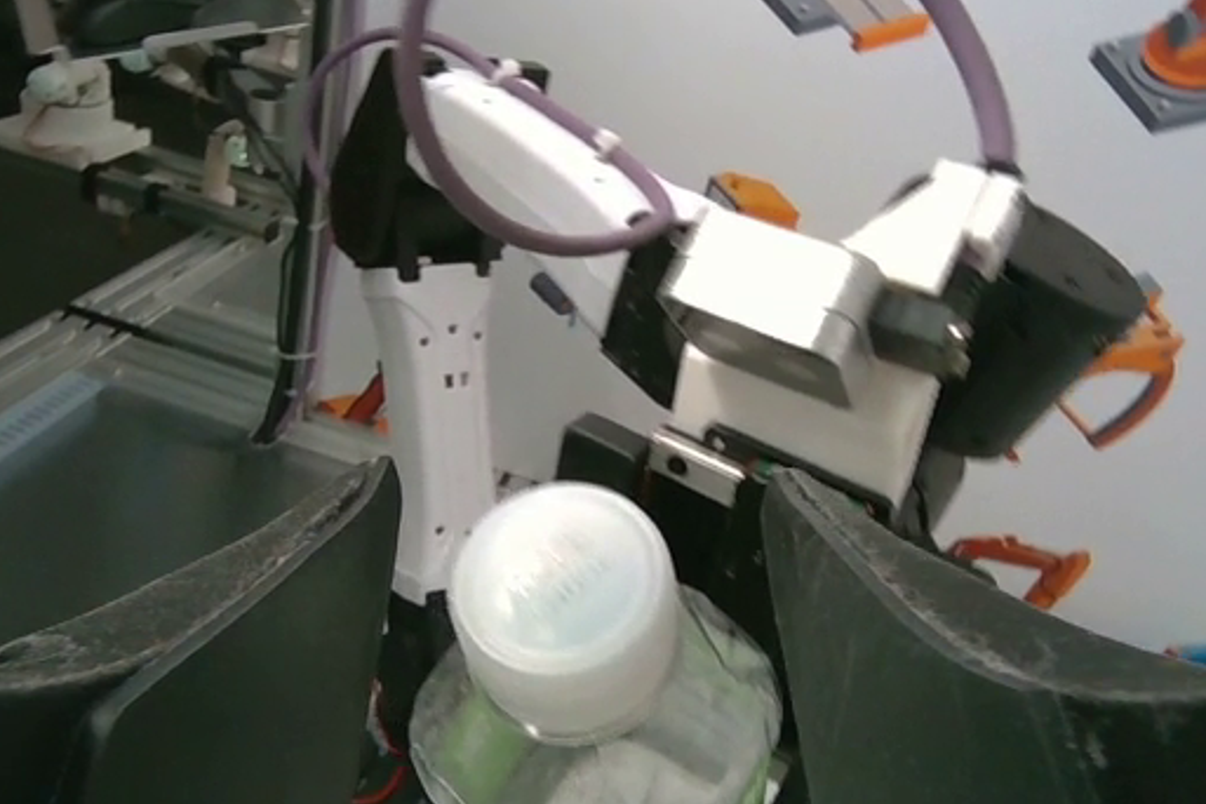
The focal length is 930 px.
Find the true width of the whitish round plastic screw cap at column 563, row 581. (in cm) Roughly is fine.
~3 centimetres
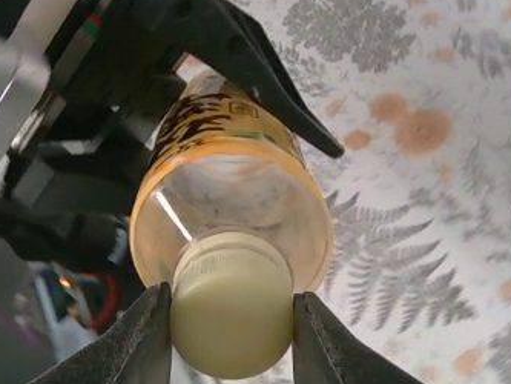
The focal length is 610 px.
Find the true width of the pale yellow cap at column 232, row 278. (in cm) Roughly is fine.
~3 centimetres
